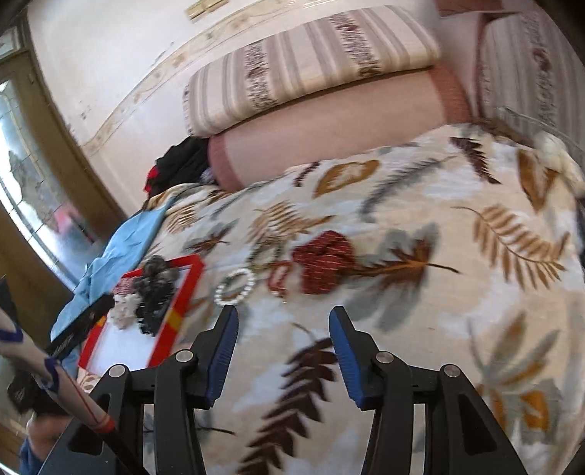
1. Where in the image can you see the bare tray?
not found
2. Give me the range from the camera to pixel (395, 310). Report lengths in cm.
21.9
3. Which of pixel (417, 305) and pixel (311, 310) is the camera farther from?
pixel (311, 310)
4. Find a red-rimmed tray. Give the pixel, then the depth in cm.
(183, 292), 34.5 cm
